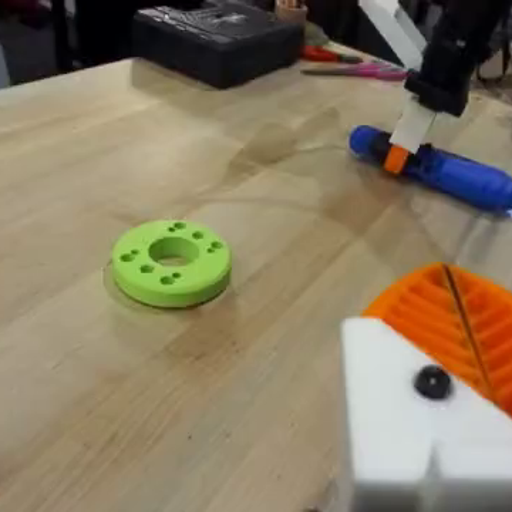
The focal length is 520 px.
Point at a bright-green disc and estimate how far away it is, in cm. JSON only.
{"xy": [169, 255], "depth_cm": 42.1}
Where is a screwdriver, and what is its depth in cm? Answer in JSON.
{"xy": [454, 175], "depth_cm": 58.0}
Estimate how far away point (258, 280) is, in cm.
42.2
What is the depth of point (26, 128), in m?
0.541
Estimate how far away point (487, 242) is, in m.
0.538
